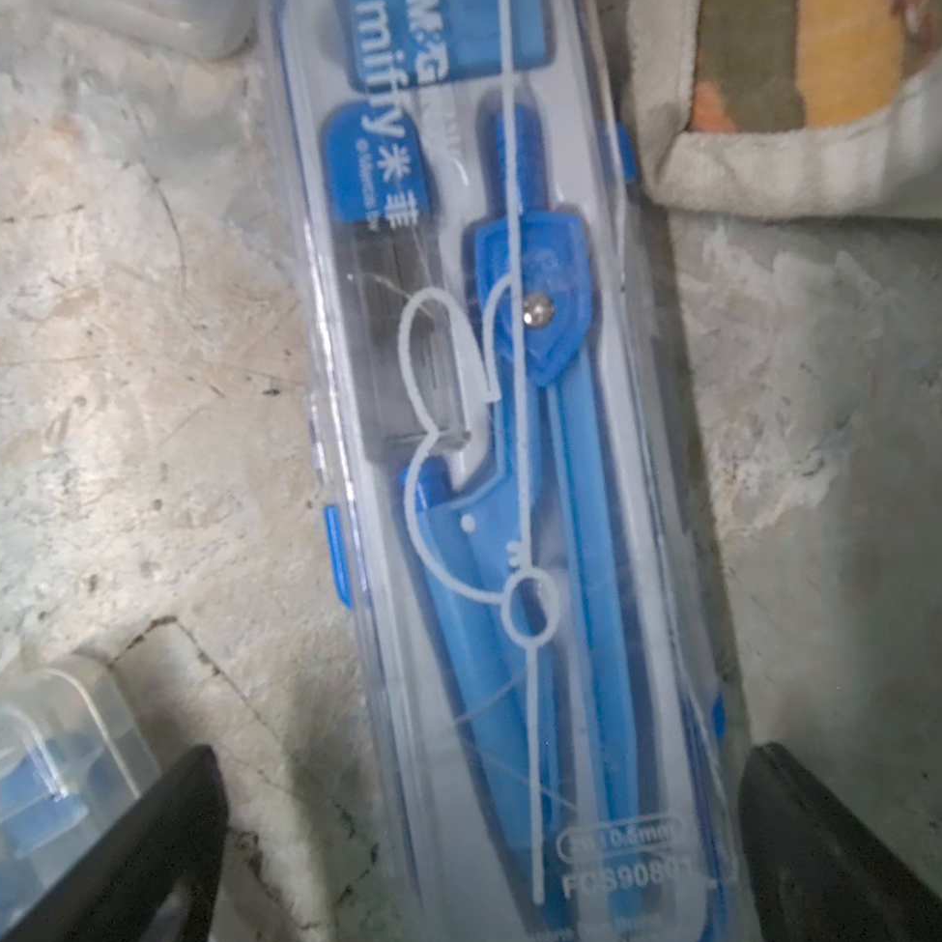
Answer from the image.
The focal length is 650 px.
fingertip offset to the case at (x=518, y=580) (centimeters; positive means right and down and forward): +0.7, -2.3, +1.6
